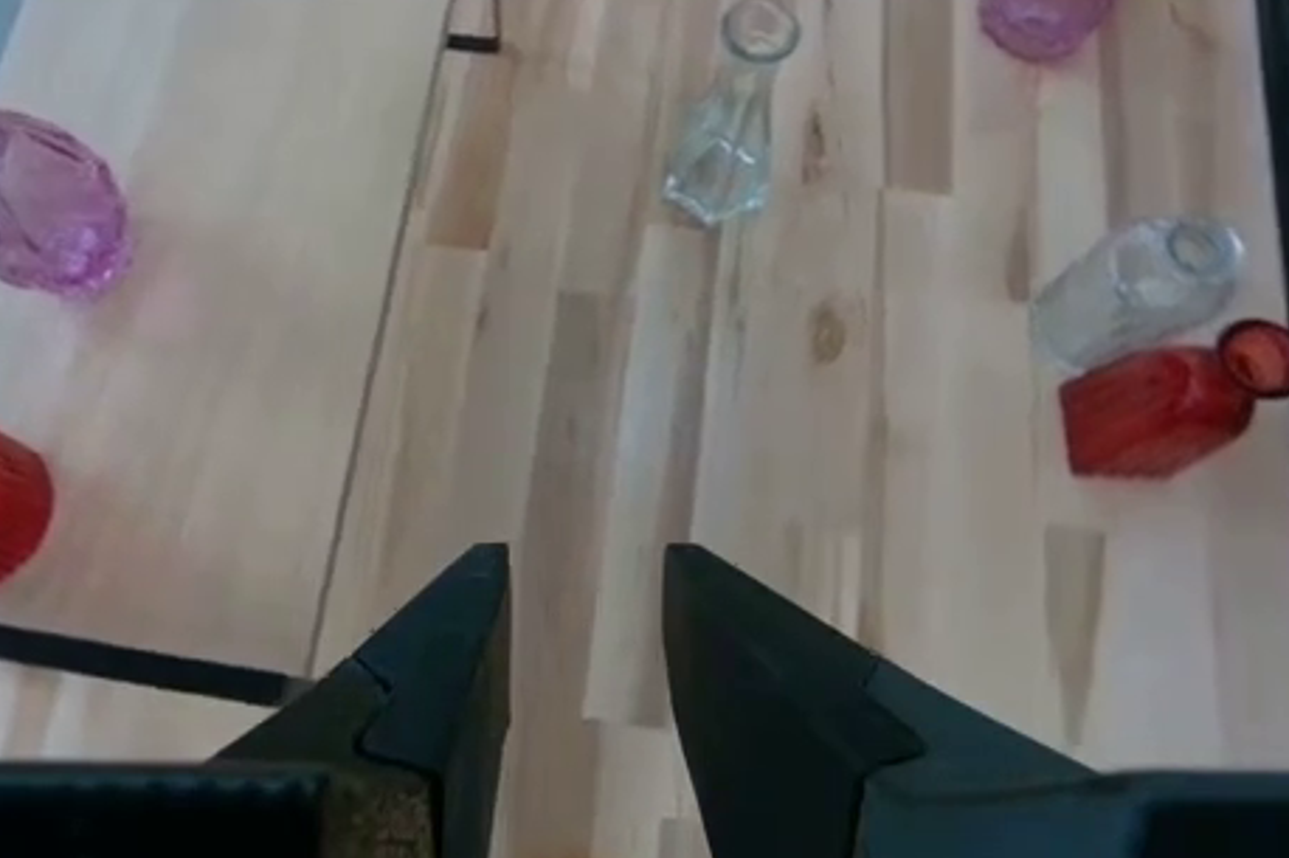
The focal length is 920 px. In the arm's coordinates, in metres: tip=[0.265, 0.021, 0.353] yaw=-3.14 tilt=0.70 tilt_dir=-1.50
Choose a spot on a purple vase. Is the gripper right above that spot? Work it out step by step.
Purple vase: pixel (32, 195)
Going straight down, the gripper lands at: (580, 720)
Gap right in the image ≈ -0.189 m
Gap up in the image ≈ 0.165 m
Image right, in the arm's axes = (cos(yaw), sin(yaw)) = (cos(-3.14), sin(-3.14)) = (-1.000, -0.002)
Image up, in the arm's axes = (-sin(yaw), cos(yaw)) = (0.002, -1.000)
Move = gap right × image right + gap up × image up = -0.189 × (-1.000, -0.002) + 0.165 × (0.002, -1.000) = (0.189, -0.165) m
Goal = tip + move = (0.265, 0.021) + (0.189, -0.165) = (0.454, -0.144) m
Distance to move = √(0.189² + (-0.165)²) = 0.251 m
Lined up (within 0.02 m)? 0.251 ≥ 0.02, so no
